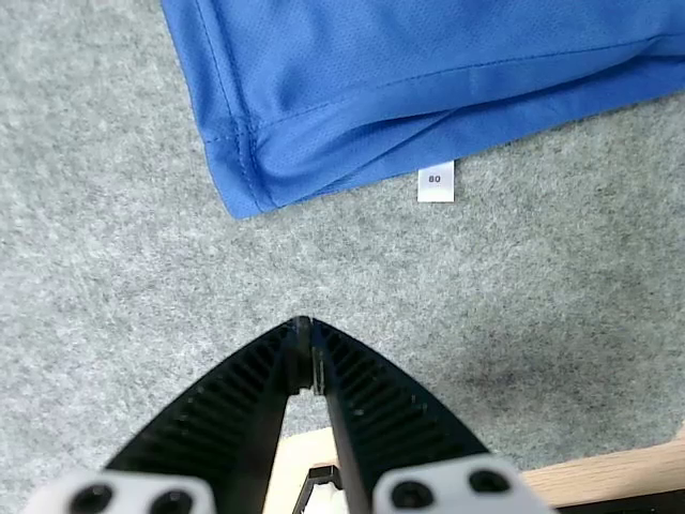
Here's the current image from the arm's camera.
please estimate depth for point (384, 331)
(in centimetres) Roughly 22.0 centimetres.
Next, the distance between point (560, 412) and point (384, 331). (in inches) approx 3.7 inches
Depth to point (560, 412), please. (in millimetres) About 232 millimetres.
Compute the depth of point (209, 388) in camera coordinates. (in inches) The camera is 4.0 inches from point (209, 388).
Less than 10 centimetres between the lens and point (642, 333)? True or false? False
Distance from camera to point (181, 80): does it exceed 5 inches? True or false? True
